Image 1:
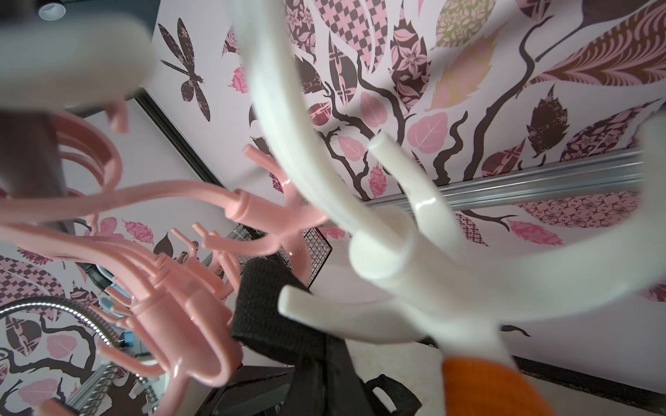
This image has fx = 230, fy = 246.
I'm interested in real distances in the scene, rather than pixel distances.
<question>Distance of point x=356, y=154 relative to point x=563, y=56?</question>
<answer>0.284 metres</answer>
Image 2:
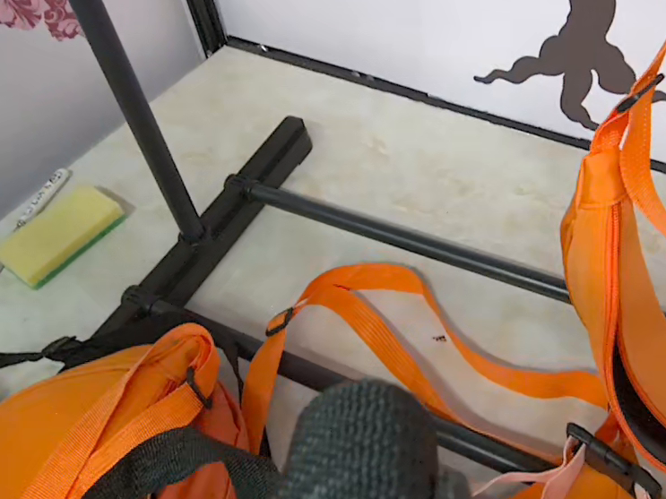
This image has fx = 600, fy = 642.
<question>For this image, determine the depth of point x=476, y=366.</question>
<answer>0.542 metres</answer>
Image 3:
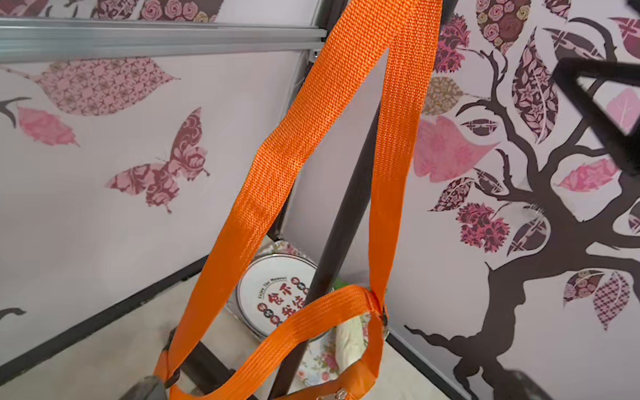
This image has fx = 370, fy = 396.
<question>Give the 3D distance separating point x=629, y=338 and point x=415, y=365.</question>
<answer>0.372 metres</answer>
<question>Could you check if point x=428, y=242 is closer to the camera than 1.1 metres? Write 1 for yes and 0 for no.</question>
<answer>1</answer>
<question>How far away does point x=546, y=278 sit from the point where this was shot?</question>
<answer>0.607 metres</answer>
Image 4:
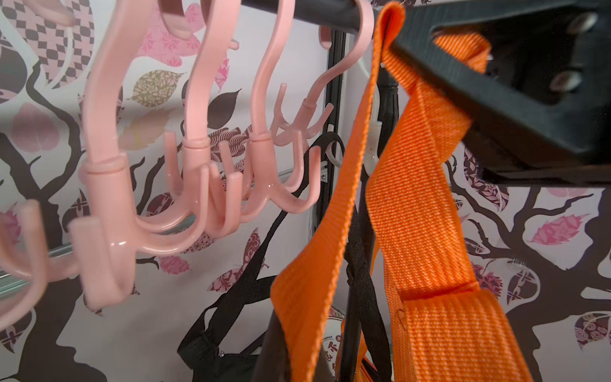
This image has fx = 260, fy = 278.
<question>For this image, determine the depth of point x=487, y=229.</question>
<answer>0.564 metres</answer>
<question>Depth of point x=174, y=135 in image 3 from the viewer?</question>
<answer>0.585 metres</answer>
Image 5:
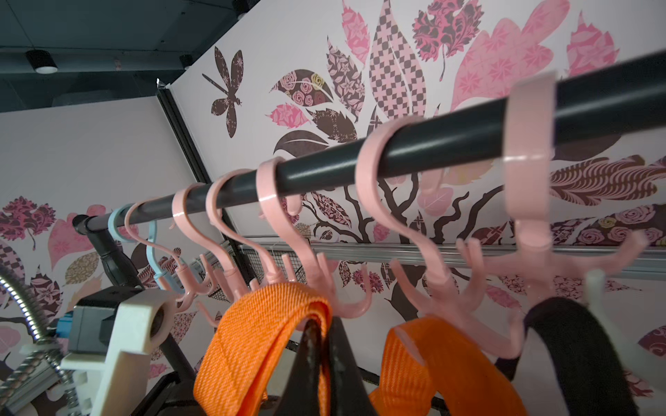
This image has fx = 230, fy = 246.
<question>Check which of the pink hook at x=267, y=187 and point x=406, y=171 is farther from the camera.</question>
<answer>the pink hook at x=267, y=187</answer>
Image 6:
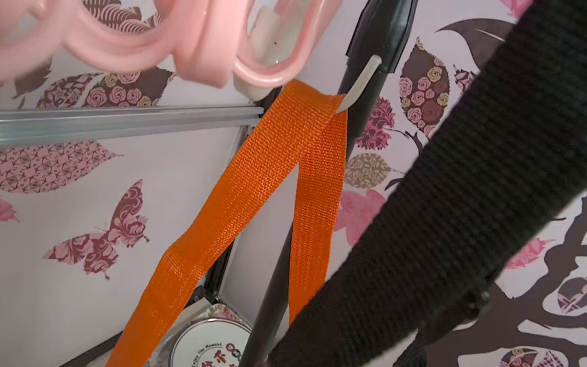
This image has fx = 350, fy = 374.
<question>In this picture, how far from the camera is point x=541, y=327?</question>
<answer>0.540 metres</answer>
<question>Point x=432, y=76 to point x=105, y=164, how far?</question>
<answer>0.511 metres</answer>
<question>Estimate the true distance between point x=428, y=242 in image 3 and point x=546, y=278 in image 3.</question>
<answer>0.202 metres</answer>
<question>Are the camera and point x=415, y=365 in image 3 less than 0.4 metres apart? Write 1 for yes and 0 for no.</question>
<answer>0</answer>
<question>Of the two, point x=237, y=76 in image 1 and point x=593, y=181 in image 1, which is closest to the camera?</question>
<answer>point x=593, y=181 in image 1</answer>
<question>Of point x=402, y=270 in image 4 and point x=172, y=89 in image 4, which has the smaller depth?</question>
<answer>point x=402, y=270 in image 4</answer>
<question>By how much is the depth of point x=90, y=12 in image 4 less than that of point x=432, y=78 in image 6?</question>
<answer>0.279 metres</answer>
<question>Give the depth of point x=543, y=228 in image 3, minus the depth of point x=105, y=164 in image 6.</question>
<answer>0.087 metres</answer>
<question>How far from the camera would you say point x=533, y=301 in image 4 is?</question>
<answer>0.547 metres</answer>
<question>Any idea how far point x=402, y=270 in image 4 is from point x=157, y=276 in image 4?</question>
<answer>0.508 metres</answer>
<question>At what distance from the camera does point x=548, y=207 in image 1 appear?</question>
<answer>0.343 metres</answer>
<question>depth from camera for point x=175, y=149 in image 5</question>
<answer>0.747 metres</answer>
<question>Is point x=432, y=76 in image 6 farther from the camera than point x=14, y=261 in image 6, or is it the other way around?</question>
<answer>point x=432, y=76 in image 6</answer>
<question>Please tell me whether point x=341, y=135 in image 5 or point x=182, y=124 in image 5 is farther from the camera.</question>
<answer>point x=182, y=124 in image 5</answer>
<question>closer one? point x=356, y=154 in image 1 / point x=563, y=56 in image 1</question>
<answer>point x=563, y=56 in image 1</answer>
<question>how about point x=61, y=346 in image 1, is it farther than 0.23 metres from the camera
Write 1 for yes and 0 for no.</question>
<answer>1</answer>
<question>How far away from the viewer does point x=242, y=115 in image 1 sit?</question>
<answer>0.545 metres</answer>
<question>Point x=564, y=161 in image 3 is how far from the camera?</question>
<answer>0.544 metres</answer>
